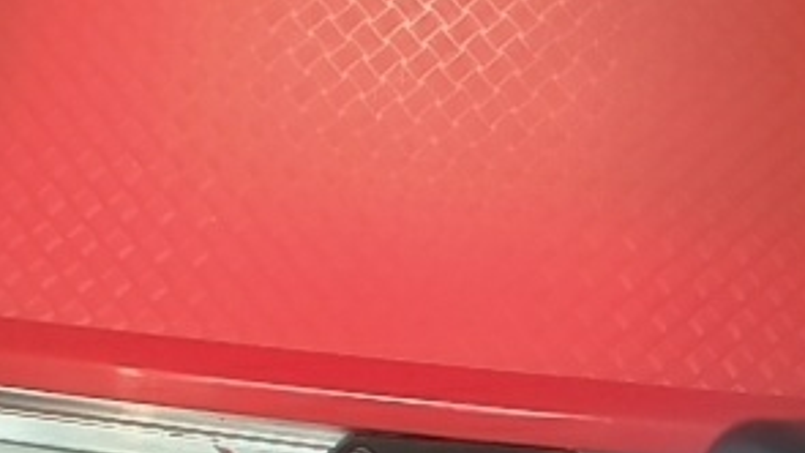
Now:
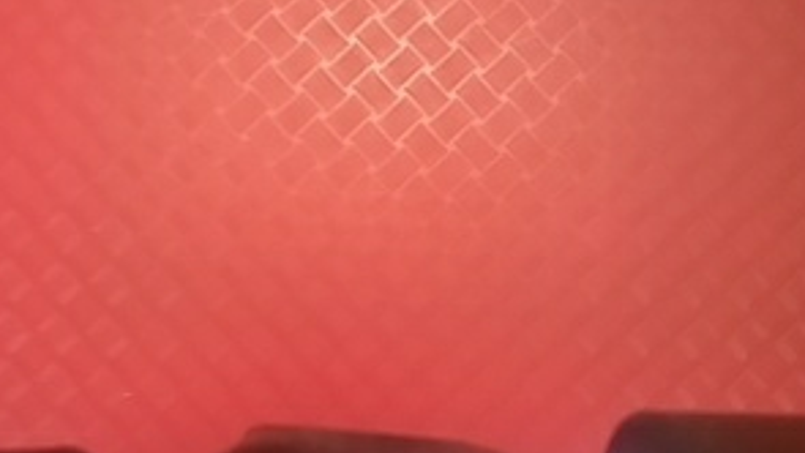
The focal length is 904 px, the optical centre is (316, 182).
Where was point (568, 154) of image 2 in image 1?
[551, 58]
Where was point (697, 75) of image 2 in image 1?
[649, 5]
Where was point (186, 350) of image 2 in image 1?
[261, 189]
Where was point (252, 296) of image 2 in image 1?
[311, 151]
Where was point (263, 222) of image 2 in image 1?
[322, 97]
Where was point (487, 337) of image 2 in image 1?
[484, 189]
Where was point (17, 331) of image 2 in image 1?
[135, 169]
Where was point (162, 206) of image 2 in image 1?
[248, 82]
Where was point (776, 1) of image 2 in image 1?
out of view
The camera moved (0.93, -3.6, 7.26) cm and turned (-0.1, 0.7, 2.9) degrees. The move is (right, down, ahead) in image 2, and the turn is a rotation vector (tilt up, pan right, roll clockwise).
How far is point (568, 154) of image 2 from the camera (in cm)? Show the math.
Match in image 1: (551, 58)
Lens distortion: small
Corrected for the turn = (551, 58) rotated by (0.1, -0.7, -2.9) degrees = (533, 45)
Shift in y = 45 - 154 = -109 px
Pixels from centre = 45 - 182 = -137 px
Depth = (focal length · move down - pixels from centre · move ahead) / shift = (904 · (-3.6) - (-137) · 7.26) / (-109) = (-3254.4 - (-994.62)) / (-109) = -2259.78 / (-109) = 20.7 cm
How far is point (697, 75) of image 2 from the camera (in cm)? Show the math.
Match in image 1: (649, 5)
Lens distortion: small
Corrected for the turn = (649, 5) rotated by (0.1, -0.7, -2.9) degrees = (627, -12)
Shift in y = -12 - 75 = -87 px
Pixels from centre = -12 - 182 = -194 px
Depth = (focal length · move down - pixels from centre · move ahead) / shift = (904 · (-3.6) - (-194) · 7.26) / (-87) = (-3254.4 - (-1408.44)) / (-87) = -1845.96 / (-87) = 21.2 cm
